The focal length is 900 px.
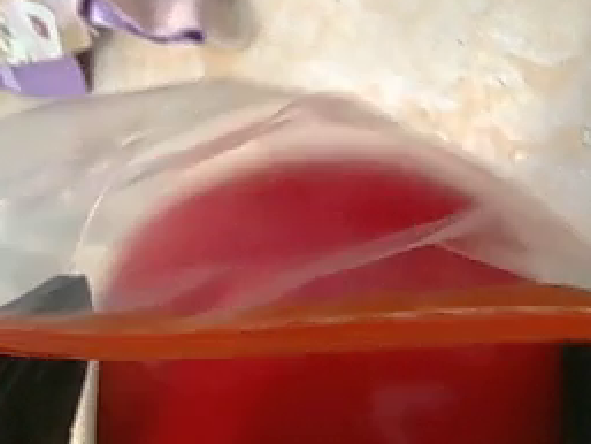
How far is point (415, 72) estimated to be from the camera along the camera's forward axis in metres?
0.34

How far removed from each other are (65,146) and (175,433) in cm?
36.3

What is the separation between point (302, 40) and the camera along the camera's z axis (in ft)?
1.21

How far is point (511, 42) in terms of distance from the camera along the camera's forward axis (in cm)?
31.1

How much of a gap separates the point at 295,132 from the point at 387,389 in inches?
10.36

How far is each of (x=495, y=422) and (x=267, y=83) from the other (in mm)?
278

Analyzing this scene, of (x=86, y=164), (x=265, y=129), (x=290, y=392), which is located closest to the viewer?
(x=290, y=392)

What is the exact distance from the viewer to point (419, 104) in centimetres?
33.5

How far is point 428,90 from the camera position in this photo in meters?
0.33

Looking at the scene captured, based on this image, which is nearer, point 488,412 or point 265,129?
point 488,412

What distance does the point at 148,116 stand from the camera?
1.389 ft

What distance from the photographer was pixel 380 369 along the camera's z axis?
113 millimetres

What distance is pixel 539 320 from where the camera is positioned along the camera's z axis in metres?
0.11

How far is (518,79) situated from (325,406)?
8.76 inches

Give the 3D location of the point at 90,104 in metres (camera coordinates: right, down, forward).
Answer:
(-0.101, -0.059, 0.451)

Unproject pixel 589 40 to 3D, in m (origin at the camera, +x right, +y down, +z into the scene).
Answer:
(0.099, -0.061, 0.293)
